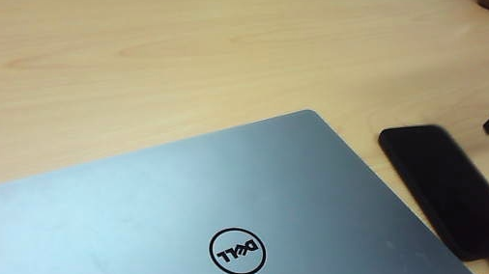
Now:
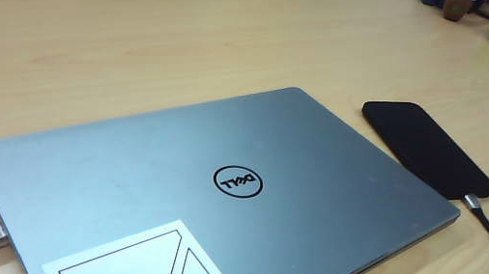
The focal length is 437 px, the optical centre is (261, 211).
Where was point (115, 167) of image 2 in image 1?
[95, 234]
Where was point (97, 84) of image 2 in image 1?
[82, 100]
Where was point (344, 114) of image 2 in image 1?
[361, 144]
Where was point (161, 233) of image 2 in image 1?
out of view
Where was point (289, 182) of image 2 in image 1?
[295, 251]
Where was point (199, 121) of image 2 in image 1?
[197, 162]
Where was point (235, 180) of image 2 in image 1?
[234, 250]
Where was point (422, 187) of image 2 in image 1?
[445, 255]
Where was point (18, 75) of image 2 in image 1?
out of view
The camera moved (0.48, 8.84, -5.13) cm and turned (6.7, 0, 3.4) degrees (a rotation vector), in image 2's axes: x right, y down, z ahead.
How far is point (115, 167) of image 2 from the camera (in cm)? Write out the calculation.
Match in image 1: (95, 234)
Lens distortion: small
Without the rotation = (95, 234) rotated by (-6.7, 0, -3.4) degrees = (96, 296)
Disparity in y = 296 - 167 = 129 px
Pixels from centre = 296 - 211 = 85 px
Depth = (focal length * move down - pixels from centre * move ahead) / disparity = (437 * 8.84 - 85 * (-5.13)) / 129 = (3863.08 - (-436.05)) / 129 = 4299.13 / 129 = 33.3 cm
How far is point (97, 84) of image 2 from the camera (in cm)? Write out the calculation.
Match in image 1: (82, 100)
Lens distortion: small
Without the rotation = (82, 100) rotated by (-6.7, 0, -3.4) degrees = (81, 164)
Disparity in y = 164 - 84 = 80 px
Pixels from centre = 164 - 211 = -47 px
Depth = (focal length * move down - pixels from centre * move ahead) / disparity = (437 * 8.84 - (-47) * (-5.13)) / 80 = (3863.08 - 241.11) / 80 = 3621.97 / 80 = 45.3 cm
